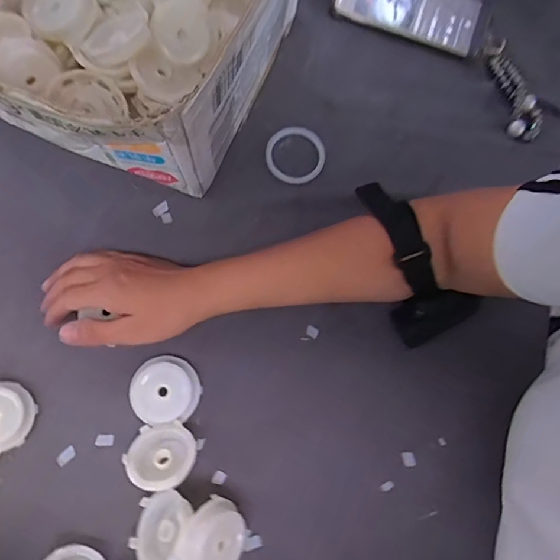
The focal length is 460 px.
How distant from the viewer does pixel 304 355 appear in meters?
0.421

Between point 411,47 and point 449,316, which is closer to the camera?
point 449,316

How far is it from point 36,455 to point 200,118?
30.4 centimetres

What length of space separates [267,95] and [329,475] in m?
0.364

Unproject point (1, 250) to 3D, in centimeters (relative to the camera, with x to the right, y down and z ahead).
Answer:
(-25.8, -2.8, 42.2)

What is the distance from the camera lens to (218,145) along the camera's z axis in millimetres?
408

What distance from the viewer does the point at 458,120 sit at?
460 millimetres

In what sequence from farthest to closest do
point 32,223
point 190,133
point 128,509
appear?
point 32,223 → point 128,509 → point 190,133

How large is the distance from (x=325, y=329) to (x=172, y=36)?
0.278 m

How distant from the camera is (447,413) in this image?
40.5 centimetres

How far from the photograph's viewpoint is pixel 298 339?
42.0 cm

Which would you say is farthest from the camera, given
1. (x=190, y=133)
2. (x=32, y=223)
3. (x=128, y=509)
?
(x=32, y=223)

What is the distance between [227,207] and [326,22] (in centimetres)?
23.2

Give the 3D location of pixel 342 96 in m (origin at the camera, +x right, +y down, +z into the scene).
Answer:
(0.062, -0.184, 0.452)

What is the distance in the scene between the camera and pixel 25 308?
41.7cm

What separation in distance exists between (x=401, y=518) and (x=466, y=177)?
321 mm

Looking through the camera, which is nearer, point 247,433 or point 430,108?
point 247,433

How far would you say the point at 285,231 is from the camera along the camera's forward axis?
418mm

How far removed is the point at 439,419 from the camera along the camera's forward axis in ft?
1.330

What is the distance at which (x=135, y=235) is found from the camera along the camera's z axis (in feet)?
1.424

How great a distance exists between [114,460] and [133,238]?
197 millimetres

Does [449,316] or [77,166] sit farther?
[77,166]

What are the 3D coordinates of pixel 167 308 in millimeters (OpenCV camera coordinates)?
(-91, 23, 368)
